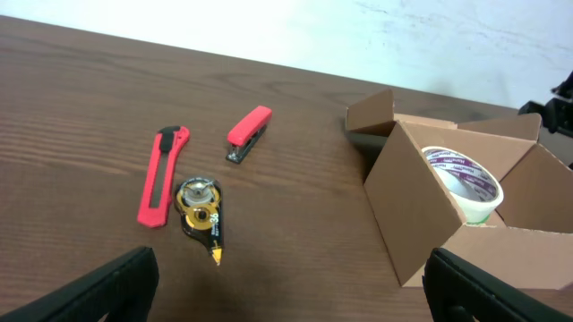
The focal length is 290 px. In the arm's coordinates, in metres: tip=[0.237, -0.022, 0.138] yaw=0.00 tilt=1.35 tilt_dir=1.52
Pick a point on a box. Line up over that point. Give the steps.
Box: pixel (517, 246)
Going straight down, the gripper lands: below the picture
Offset right in the picture ~ 0.212 m
Offset up in the picture ~ 0.089 m
Picture right, in the arm's axes = (cos(yaw), sin(yaw)) = (cos(0.00), sin(0.00)) = (1.000, 0.000)
Picture up, in the arm's axes = (-sin(yaw), cos(yaw)) = (0.000, 1.000)
Move = offset right * picture right + offset up * picture up = 0.212 * (1.000, 0.000) + 0.089 * (0.000, 1.000) = (0.212, 0.089) m
Target = tip + move = (0.237, -0.022) + (0.212, 0.089) = (0.449, 0.067) m
Length of the move = sqrt(0.212**2 + 0.089**2) = 0.230 m
Already lined up (within 0.02 m)? 0.230 >= 0.02, so no
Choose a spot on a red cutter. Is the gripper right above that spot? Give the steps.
Red cutter: pixel (172, 138)
Going straight down, the gripper lands: below the picture
Offset right in the picture ~ -0.110 m
Offset up in the picture ~ 0.229 m
Picture right, in the arm's axes = (cos(yaw), sin(yaw)) = (cos(0.00), sin(0.00)) = (1.000, 0.000)
Picture up, in the arm's axes = (-sin(yaw), cos(yaw)) = (0.000, 1.000)
Move = offset right * picture right + offset up * picture up = -0.110 * (1.000, 0.000) + 0.229 * (0.000, 1.000) = (-0.110, 0.229) m
Target = tip + move = (0.237, -0.022) + (-0.110, 0.229) = (0.127, 0.207) m
Length of the move = sqrt((-0.110)**2 + 0.229**2) = 0.254 m
Lined up (within 0.02 m)? 0.254 >= 0.02, so no
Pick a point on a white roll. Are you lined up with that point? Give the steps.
White roll: pixel (472, 184)
Going straight down, the gripper lands: below the picture
Offset right in the picture ~ 0.224 m
Offset up in the picture ~ 0.177 m
Picture right, in the arm's axes = (cos(yaw), sin(yaw)) = (cos(0.00), sin(0.00)) = (1.000, 0.000)
Picture up, in the arm's axes = (-sin(yaw), cos(yaw)) = (0.000, 1.000)
Move = offset right * picture right + offset up * picture up = 0.224 * (1.000, 0.000) + 0.177 * (0.000, 1.000) = (0.224, 0.177) m
Target = tip + move = (0.237, -0.022) + (0.224, 0.177) = (0.461, 0.155) m
Length of the move = sqrt(0.224**2 + 0.177**2) = 0.285 m
Lined up (within 0.02 m)? 0.285 >= 0.02, so no
